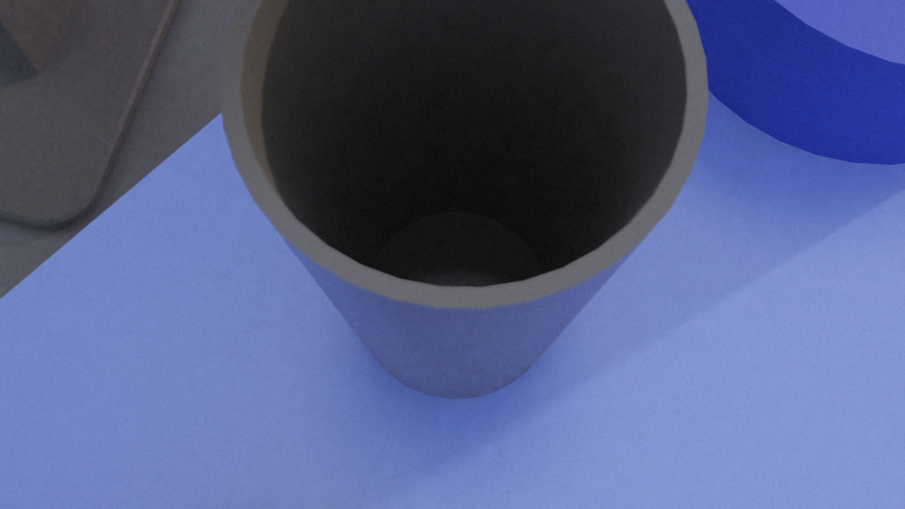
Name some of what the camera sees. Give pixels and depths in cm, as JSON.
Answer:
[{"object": "cup", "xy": [462, 162], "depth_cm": 24.0}]

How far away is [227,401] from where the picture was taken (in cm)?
25.1

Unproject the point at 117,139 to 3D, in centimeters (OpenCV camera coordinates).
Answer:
(-18.3, -6.3, 58.5)

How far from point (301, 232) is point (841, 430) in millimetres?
159

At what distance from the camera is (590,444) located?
0.248 m

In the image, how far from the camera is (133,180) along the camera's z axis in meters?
0.586

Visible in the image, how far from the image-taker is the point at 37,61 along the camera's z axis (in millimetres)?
589

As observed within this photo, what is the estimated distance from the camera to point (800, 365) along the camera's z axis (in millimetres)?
255

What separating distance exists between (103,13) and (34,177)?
4.11 inches

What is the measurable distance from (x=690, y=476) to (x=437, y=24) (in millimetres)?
121

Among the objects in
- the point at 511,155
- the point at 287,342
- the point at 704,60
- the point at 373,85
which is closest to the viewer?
the point at 704,60

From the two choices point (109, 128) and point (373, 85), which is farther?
point (109, 128)

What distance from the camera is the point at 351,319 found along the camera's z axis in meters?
0.188

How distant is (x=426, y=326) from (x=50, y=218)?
462 millimetres

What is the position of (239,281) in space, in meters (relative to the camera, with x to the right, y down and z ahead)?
(-0.052, 0.007, 0.261)

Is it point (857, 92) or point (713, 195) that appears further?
point (713, 195)

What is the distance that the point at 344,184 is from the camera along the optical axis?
0.218m

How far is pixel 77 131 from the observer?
584 millimetres
